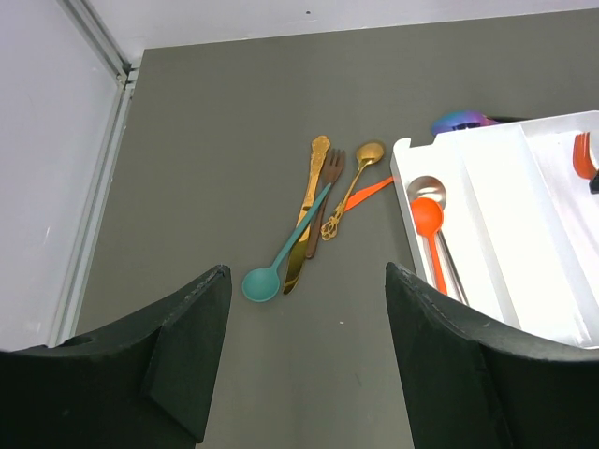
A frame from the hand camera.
The additional distance from the camera to the teal spoon near <262, 283>, beyond the surface at <100, 426>, is 36cm.
The nearer to the camera, of the surface at <248, 36> and the brown fork near <325, 201>, is the brown fork near <325, 201>.
A straight line from the brown fork near <325, 201> to the gold spoon near <372, 152> would be 10cm long.
The camera is separated from the gold spoon near <372, 152> by 49cm.
From the viewpoint of this photo, the orange spoon near <430, 234> is 42cm away.
The photo places the table near <215, 122> at a depth of 55cm.
